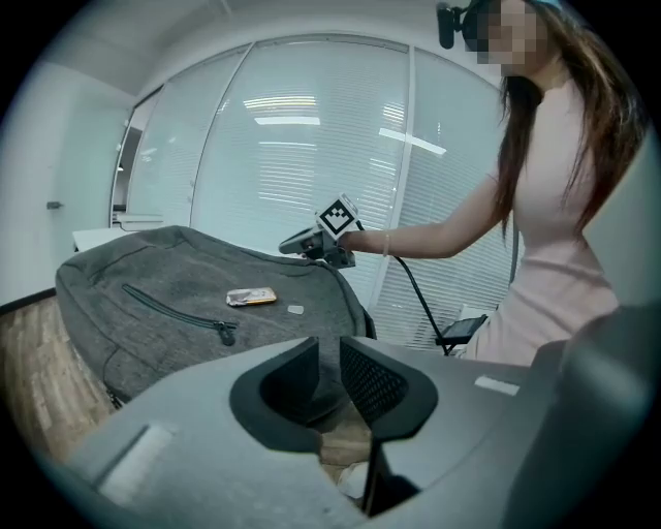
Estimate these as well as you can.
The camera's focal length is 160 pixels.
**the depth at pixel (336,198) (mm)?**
294 millimeters.

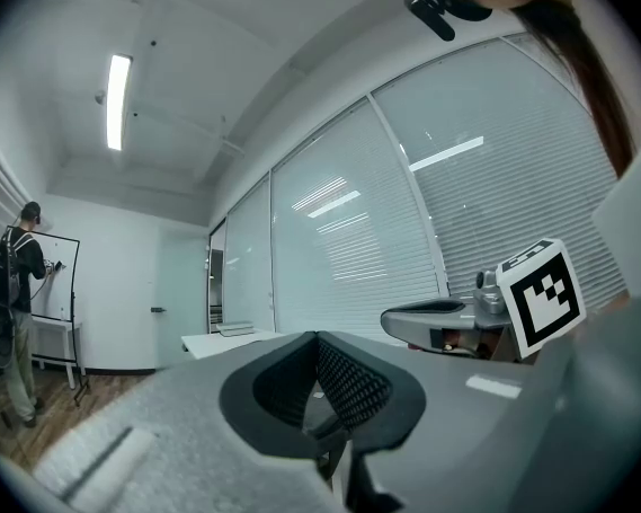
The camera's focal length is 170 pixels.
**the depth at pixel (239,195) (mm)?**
2039 millimeters.

